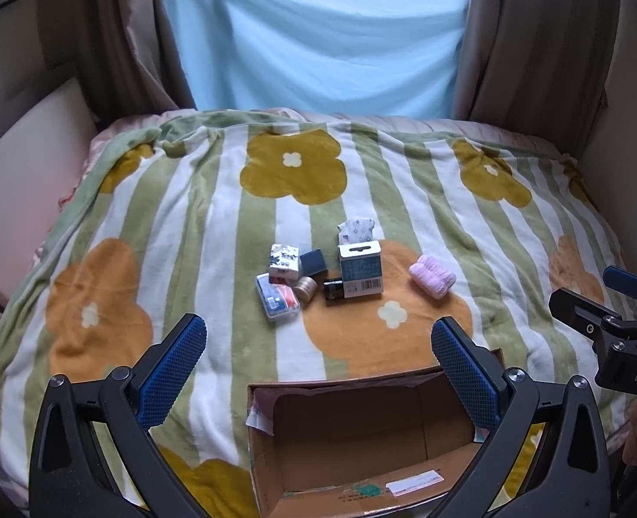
Could you estimate how far the black-and-white printed pack @ x=284, y=259 is from the camera?
45.6 cm

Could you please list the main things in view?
Cardboard box, small boxes, pink rolled cloth, black jar, small cylinder, bedspread, curtains, gripper fingers

Estimate the camera's range to the point at x=461, y=61.
71.4 cm

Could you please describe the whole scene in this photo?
A group of small items, including boxes and a pink rolled cloth, sits on a bed covered with a green and white striped, flower-patterned bedspread. An open cardboard box is in front of them, between black gripper fingers with blue pads. Behind the bed, a light blue cloth hangs between dark curtains.

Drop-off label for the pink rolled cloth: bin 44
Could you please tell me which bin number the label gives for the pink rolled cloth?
The label gives bin 44.

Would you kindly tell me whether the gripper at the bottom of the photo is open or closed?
The gripper is open.

